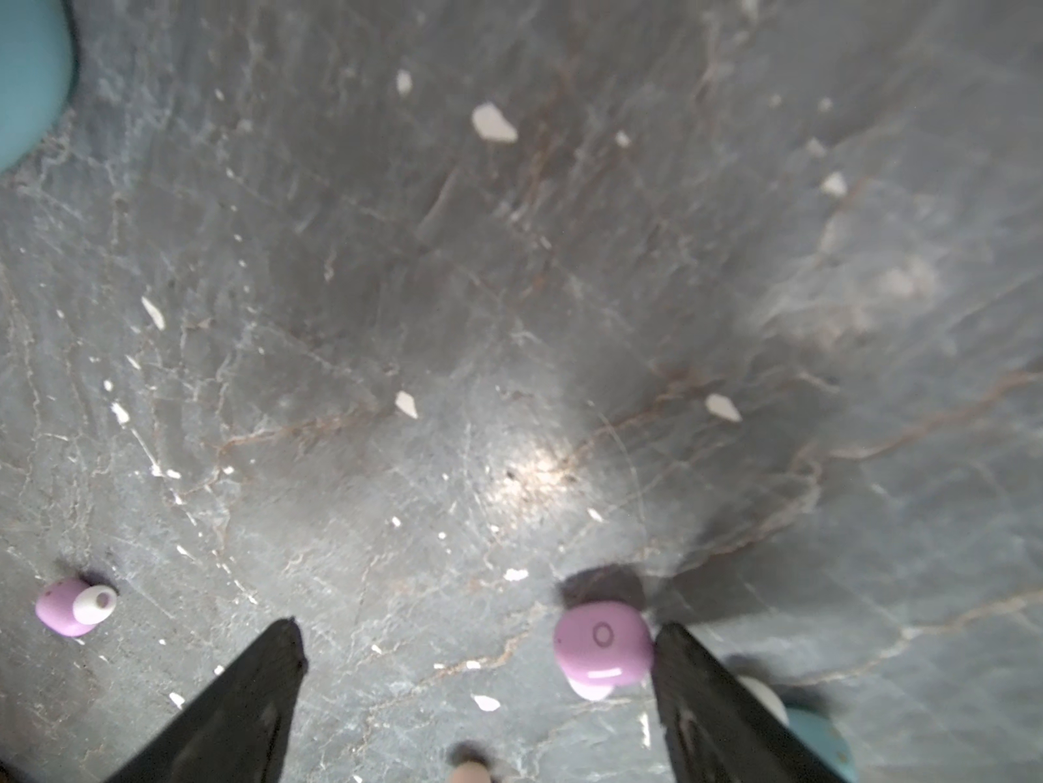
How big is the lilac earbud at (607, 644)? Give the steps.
Actual size ≈ 2.1 cm
Opposite edges: (560, 667), (647, 625)
Size in pixels = √((647 − 560)² + (667 − 625)²) = 97 px
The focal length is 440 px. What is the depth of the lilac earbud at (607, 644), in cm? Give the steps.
Depth = focal length × actual size / size in pixels = 440 × 2.1 / 97 = 9.5 cm
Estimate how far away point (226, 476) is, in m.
0.119
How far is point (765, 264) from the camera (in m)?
0.064
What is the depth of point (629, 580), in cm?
9.8
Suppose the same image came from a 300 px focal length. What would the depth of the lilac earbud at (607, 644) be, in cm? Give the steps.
Depth = focal length × actual size / size in pixels = 300 × 2.1 / 97 = 6.5 cm
